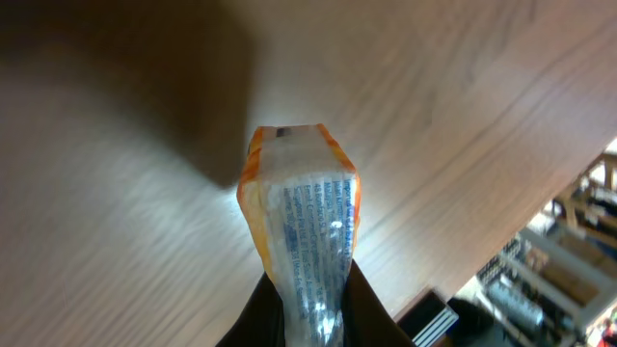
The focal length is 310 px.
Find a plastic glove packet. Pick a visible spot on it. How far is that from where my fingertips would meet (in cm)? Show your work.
Where the fingertips would meet: at (305, 287), depth ≈ 9.5 cm
Plastic glove packet: at (299, 188), depth ≈ 6.5 cm
Ahead = object depth - fingertip depth = 6.5 - 9.5 = -3.0 cm
Right of the fingertips ≈ -0.1 cm
Down from the fingertips ≈ -3.1 cm
Total distance = √(ahead² + right² + down²) = √((-3.0)² + (-0.1)² + (-3.1)²) = 4.3 cm
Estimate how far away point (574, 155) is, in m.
0.32
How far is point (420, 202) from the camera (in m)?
0.23
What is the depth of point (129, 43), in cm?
9.9
